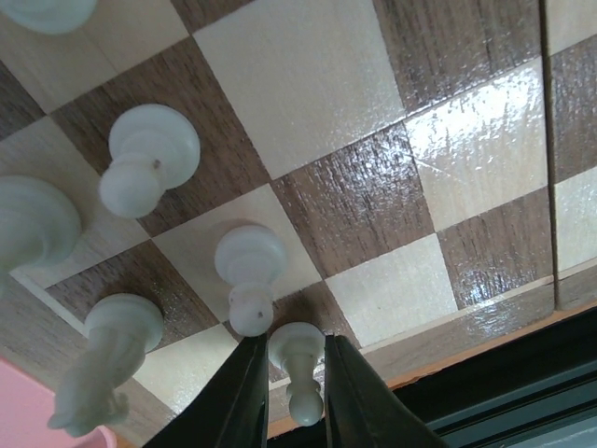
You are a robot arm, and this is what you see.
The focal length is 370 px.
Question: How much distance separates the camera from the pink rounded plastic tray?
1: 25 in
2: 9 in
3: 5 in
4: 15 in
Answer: 3

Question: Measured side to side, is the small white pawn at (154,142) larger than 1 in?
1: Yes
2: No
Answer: 2

